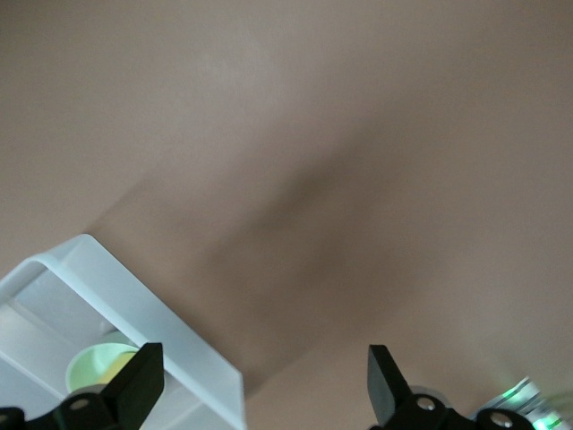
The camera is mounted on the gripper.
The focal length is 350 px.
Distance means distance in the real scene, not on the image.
The distance from the spot at pixel (247,376) to the spot at pixel (553,30) is 60 cm.
The spot at pixel (538,110) lies at roughly 43 cm from the camera.
The spot at pixel (320,183) and the spot at pixel (517,244) sit about 30 cm from each other.
The camera is separated from the spot at pixel (320,183) by 44 cm.
The distance between the lens and the spot at pixel (237,24) is 38 cm.
